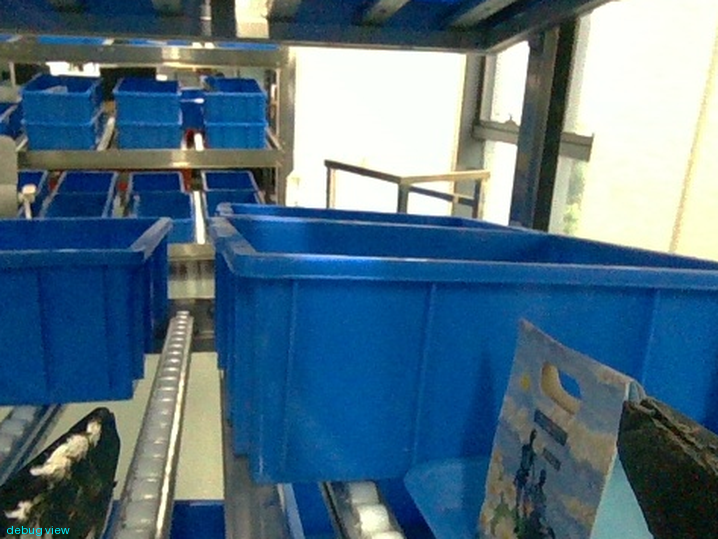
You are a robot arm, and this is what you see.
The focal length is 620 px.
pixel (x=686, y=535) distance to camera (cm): 8.7
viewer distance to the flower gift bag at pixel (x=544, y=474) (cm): 33.8
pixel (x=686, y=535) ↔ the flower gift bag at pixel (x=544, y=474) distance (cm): 26.7
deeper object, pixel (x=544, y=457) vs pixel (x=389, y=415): pixel (x=389, y=415)
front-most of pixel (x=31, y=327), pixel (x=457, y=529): pixel (x=457, y=529)
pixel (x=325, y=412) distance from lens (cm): 43.5
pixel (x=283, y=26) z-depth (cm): 90.8
